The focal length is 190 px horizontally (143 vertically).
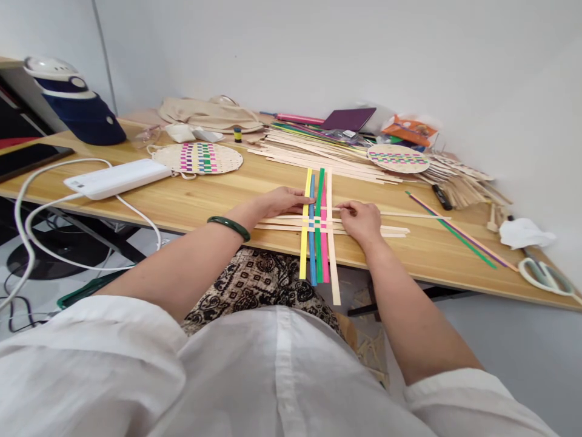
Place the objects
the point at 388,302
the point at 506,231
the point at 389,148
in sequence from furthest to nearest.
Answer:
the point at 389,148, the point at 506,231, the point at 388,302

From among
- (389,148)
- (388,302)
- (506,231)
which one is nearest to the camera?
(388,302)

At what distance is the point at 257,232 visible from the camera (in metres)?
0.352

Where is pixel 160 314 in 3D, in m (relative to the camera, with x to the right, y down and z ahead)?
(-0.106, 0.104, 0.160)

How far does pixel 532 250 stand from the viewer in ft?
1.350

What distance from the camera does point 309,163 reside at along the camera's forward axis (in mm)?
536

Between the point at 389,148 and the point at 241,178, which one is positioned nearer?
the point at 241,178

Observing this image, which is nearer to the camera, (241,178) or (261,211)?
(261,211)

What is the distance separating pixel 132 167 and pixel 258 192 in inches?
9.69

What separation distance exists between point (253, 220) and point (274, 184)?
0.188 metres

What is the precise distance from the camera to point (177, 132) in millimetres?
498

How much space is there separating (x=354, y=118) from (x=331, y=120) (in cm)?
9.5

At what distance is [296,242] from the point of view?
0.339 m

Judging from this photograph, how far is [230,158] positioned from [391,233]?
45.9 centimetres

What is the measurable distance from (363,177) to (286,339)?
0.521m

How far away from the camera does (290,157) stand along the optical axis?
54.5 cm

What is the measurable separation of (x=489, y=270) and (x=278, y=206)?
43.6cm

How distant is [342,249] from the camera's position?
0.351 meters

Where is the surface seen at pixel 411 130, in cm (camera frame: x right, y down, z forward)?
(40.1, -38.7, 61.9)

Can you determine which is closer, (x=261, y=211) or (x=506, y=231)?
(x=261, y=211)

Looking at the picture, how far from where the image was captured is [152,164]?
41.0cm

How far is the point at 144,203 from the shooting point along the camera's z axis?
14.12 inches

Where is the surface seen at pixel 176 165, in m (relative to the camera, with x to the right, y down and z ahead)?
(-0.255, -0.159, 0.441)
